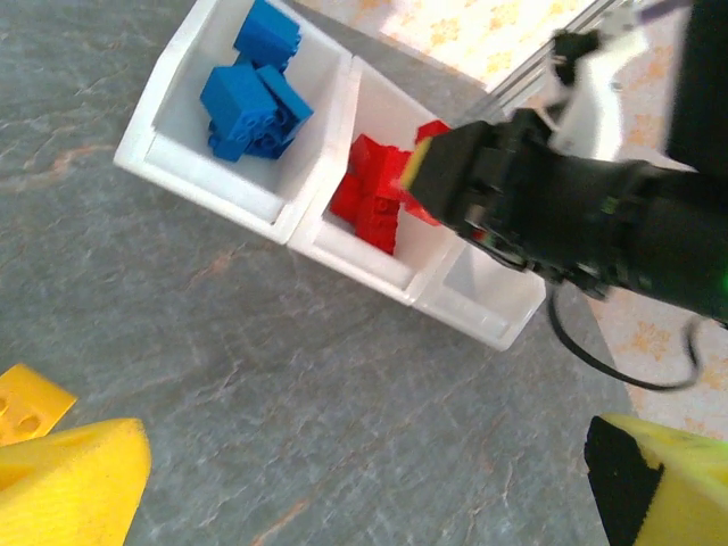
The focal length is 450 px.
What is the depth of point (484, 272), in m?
0.485
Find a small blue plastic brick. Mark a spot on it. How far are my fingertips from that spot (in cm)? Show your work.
Where the fingertips would meet: pixel (364, 439), depth ≈ 9.4 cm
Small blue plastic brick: pixel (239, 102), depth ≈ 29.8 cm
Ahead = object depth - fingertip depth = 29.8 - 9.4 = 20.4 cm
Right of the fingertips ≈ -8.1 cm
Down from the fingertips ≈ -14.9 cm
Distance = √(ahead² + right² + down²) = √(20.4² + (-8.1)² + (-14.9)²) = 26.5 cm
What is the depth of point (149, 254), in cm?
28.6
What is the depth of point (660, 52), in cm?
64.0
